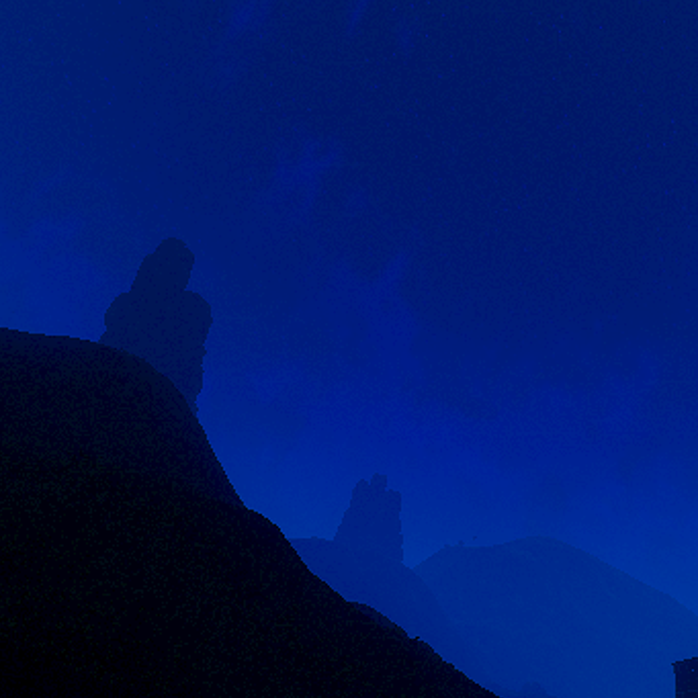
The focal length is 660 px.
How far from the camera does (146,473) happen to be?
2998 centimetres

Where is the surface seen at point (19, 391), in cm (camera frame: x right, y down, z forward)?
(-1660, 226, 3480)

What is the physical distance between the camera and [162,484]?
89.5 feet

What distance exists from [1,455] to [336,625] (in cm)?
1463

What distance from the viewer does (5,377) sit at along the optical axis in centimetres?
3525

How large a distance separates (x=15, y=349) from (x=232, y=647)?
26.5 meters

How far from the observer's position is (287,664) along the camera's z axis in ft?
79.4

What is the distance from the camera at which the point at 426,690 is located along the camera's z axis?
86.8 ft

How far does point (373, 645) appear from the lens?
27.2 meters

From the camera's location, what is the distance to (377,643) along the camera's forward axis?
27.5m

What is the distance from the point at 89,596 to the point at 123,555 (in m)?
2.66

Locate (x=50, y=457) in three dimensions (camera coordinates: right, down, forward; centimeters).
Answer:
(-1158, 430, 2660)

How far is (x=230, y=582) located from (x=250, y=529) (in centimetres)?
353

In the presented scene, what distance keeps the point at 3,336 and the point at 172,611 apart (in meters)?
29.8

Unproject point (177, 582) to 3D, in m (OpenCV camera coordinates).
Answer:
(-5.78, 7.99, 22.65)

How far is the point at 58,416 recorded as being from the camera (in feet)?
114

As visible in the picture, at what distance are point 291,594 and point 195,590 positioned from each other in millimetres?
5235

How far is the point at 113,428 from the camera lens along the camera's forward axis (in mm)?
37292
